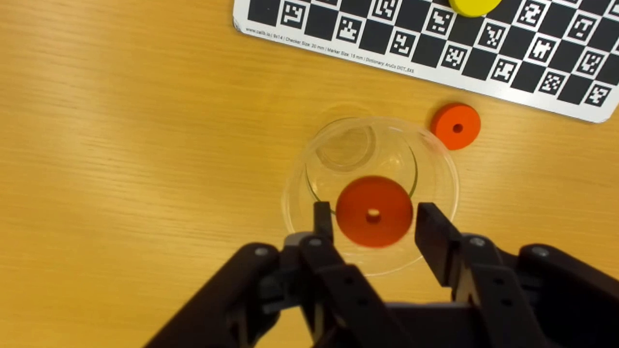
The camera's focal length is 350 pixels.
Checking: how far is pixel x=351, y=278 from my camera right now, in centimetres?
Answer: 9.7 cm.
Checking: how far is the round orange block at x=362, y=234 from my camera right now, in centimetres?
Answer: 17.4 cm.
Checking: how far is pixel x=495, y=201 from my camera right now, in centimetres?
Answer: 31.5 cm.
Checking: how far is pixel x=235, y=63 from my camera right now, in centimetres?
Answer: 26.2 cm.
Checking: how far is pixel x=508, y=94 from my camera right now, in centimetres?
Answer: 27.1 cm.
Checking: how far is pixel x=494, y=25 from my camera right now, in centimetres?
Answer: 24.9 cm.
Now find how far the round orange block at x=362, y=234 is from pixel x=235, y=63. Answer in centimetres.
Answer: 16.4 cm.
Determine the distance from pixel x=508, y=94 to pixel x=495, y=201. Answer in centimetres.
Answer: 9.6 cm.
